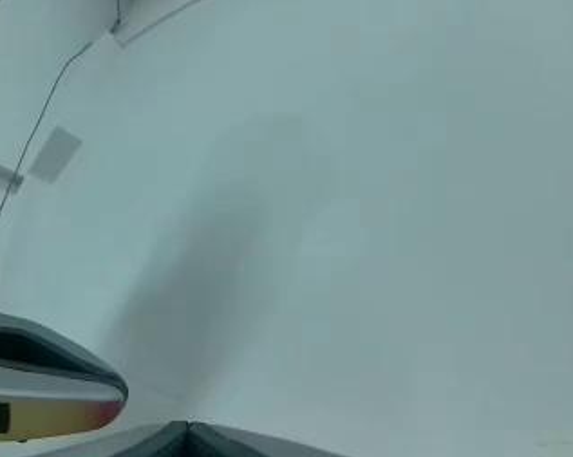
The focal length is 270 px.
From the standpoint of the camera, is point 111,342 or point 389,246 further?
point 111,342

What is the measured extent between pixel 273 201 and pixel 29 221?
855 mm

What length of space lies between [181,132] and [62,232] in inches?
17.43

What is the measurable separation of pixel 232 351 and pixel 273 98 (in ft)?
1.471

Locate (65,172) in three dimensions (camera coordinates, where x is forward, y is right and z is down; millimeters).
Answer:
(713, -696, -223)

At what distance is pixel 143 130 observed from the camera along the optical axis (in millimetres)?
632

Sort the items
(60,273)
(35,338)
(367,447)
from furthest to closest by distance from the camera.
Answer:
1. (60,273)
2. (367,447)
3. (35,338)

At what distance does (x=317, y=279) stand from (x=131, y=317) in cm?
33.7

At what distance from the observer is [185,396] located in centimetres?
34.0

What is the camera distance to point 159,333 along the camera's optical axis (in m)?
0.396

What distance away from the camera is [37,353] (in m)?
0.101

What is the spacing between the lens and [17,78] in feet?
2.054

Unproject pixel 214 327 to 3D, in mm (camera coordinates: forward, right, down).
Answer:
(377, -101, 146)

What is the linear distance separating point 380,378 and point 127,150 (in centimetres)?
71.3

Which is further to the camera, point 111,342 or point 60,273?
point 60,273

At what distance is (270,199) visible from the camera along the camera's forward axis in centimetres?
43.6

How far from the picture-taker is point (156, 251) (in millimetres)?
467

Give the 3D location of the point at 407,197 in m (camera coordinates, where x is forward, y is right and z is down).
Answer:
(0.376, 0.158, -0.042)

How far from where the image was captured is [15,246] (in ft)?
2.013

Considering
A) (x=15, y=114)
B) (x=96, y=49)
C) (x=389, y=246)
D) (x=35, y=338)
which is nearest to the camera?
(x=35, y=338)

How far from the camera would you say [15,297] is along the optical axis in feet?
1.842

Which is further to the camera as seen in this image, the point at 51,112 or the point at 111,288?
the point at 51,112

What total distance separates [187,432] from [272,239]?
0.334 metres
